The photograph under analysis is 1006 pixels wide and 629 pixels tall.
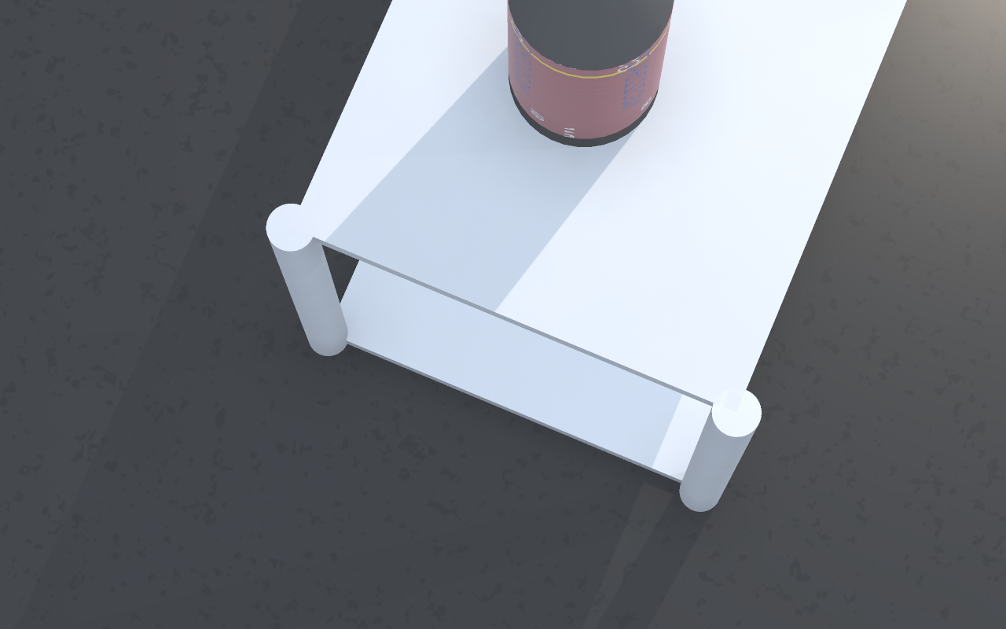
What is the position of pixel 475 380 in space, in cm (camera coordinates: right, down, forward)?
(-1.4, 3.4, 152.4)

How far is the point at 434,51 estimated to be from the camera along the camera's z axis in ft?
4.26

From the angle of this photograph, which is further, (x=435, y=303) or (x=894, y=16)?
(x=435, y=303)

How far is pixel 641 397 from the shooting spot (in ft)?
4.99

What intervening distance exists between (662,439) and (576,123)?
0.31 m

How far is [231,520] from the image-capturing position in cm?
152.0

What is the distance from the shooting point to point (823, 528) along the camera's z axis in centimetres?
151.7

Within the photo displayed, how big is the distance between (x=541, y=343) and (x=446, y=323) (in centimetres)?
5.1

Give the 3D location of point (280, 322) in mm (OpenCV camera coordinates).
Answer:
(-118, 4, 1540)

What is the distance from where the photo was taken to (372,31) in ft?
5.15

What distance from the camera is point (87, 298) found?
5.063ft

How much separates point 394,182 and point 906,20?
402 millimetres

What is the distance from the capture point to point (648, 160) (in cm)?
128.9

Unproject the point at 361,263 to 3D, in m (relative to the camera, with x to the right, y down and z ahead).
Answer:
(-0.075, -0.027, 1.536)

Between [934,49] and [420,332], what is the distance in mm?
318

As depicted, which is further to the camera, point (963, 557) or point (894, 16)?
point (963, 557)

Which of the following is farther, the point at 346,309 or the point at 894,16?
the point at 346,309

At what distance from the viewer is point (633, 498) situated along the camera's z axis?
1.52 m

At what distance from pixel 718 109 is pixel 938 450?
0.31 meters

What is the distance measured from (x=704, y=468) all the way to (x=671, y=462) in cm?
13.7

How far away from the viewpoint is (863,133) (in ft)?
5.11
